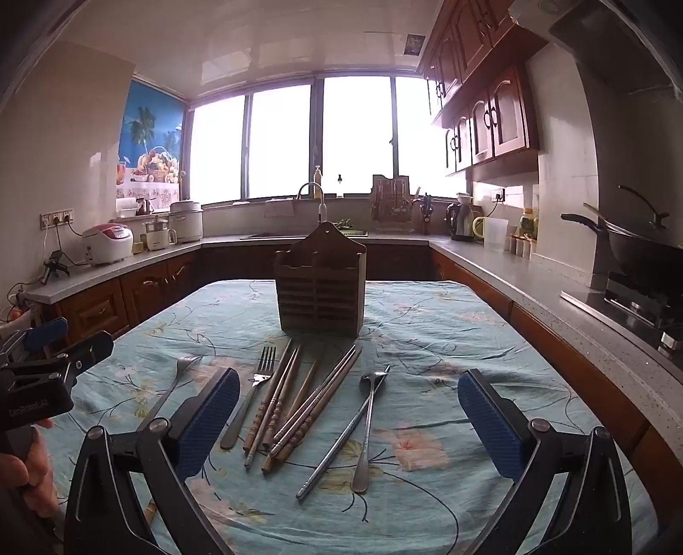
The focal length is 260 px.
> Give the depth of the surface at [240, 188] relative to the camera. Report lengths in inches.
76.9 in.
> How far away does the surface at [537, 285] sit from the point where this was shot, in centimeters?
49.7 cm.
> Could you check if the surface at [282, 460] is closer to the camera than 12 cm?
No.
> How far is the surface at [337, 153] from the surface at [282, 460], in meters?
2.052 m.
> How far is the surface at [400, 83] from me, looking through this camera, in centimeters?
159.9 cm.
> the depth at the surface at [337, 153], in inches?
72.2 in.
